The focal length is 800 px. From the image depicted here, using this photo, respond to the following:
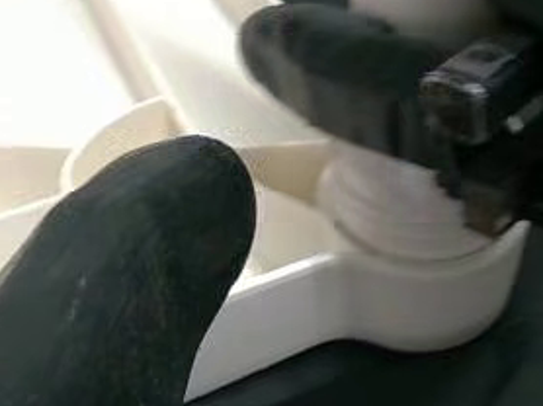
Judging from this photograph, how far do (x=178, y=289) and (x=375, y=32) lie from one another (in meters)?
0.091

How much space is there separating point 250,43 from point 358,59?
0.035m

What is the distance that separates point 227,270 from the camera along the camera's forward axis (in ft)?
0.320

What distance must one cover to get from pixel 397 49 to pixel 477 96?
3.0cm

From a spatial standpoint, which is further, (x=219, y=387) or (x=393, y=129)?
(x=219, y=387)

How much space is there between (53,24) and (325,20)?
7.21 inches

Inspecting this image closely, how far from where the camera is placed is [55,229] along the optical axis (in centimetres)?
7.5

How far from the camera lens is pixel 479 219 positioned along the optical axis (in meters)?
0.148

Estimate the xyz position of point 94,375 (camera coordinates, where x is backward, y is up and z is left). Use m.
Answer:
(-0.065, -0.013, 0.013)

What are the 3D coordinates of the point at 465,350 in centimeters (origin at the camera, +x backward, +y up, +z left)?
(-20.7, -3.8, -5.1)

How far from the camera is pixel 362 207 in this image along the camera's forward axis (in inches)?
7.39

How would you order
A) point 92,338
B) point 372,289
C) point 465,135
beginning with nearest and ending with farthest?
1. point 92,338
2. point 465,135
3. point 372,289

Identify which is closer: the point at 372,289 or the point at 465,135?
the point at 465,135

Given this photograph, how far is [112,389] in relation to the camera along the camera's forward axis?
2.64 inches

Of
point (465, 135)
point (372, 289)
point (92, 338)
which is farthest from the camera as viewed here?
point (372, 289)

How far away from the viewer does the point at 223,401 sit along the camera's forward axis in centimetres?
20.5

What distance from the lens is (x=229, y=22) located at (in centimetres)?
31.1

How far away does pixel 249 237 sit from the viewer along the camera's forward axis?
0.106 m

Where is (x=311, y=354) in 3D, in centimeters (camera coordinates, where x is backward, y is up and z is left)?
(-21.2, -3.9, -1.1)

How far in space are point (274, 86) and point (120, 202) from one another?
0.106 m

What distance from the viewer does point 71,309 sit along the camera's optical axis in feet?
0.219
